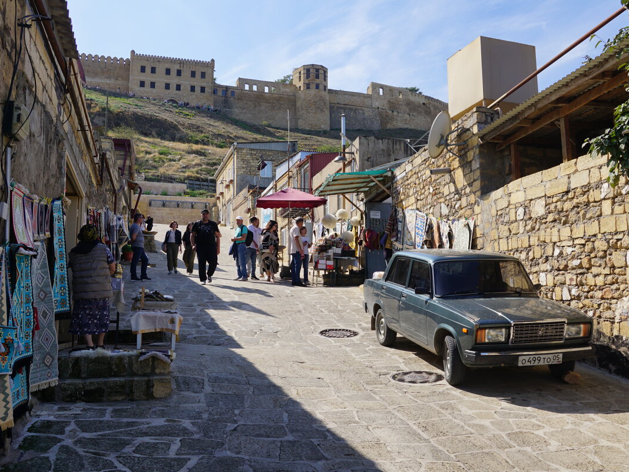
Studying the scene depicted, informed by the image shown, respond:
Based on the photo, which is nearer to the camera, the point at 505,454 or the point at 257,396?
the point at 505,454

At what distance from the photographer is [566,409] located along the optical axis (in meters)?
4.92

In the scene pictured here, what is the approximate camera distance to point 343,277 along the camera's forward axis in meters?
14.4

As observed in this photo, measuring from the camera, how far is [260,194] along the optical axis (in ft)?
101

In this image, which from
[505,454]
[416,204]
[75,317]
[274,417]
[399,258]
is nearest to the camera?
[505,454]

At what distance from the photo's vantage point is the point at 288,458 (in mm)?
3790

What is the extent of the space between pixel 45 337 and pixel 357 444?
2824 mm

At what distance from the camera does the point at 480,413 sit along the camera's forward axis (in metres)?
4.87

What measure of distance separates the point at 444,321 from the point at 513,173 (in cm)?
423

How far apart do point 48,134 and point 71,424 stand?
2.87 meters

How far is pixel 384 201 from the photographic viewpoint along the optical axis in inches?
607

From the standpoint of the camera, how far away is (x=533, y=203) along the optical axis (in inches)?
312

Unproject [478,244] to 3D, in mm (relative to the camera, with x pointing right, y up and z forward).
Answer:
(3012, -151, 9504)

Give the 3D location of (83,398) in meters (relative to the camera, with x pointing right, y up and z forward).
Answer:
(-2.13, -1.50, 4.89)

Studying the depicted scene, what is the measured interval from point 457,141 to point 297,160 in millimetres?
18026

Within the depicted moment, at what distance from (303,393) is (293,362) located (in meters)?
1.24

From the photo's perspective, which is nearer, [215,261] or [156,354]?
[156,354]

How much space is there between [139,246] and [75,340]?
661 cm

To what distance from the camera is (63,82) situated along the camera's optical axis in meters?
6.34

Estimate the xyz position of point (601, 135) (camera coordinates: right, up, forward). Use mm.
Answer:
(2370, 826, 4246)

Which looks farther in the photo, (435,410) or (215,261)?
(215,261)

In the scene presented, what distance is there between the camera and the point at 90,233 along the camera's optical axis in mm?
6115

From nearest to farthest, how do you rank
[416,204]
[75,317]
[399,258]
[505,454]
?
[505,454], [75,317], [399,258], [416,204]
